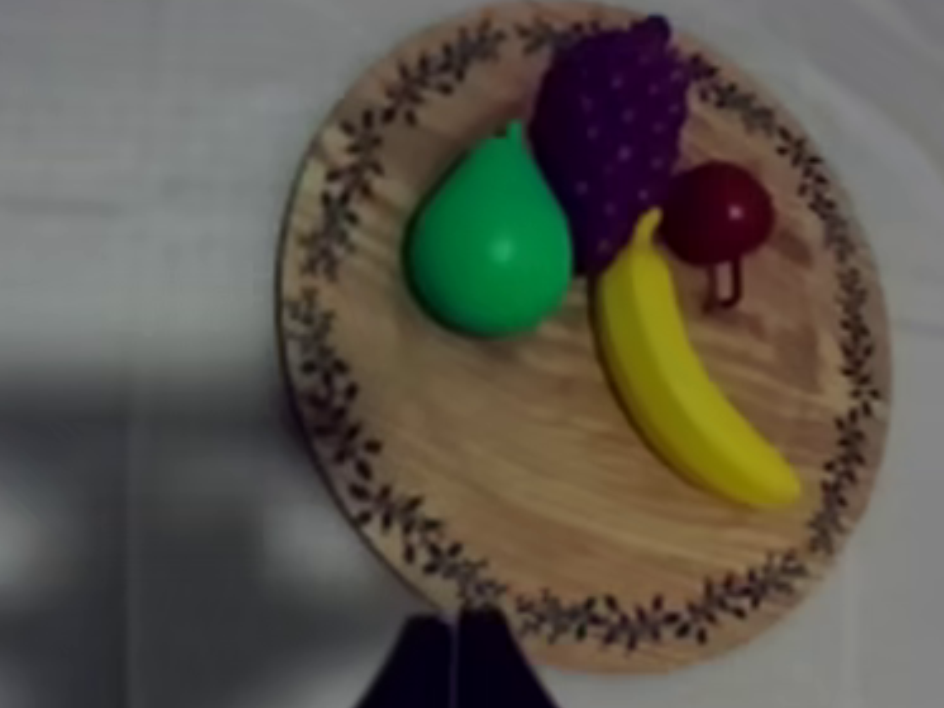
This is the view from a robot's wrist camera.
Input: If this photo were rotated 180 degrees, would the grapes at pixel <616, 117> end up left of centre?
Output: Yes.
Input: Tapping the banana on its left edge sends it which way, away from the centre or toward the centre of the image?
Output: Away from the centre.
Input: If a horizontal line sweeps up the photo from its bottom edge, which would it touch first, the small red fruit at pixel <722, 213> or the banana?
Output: The banana.
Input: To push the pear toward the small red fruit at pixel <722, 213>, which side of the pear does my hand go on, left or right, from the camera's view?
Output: Left.
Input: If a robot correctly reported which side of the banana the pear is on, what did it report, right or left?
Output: Left.
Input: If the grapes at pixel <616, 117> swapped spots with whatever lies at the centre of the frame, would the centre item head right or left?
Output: Right.
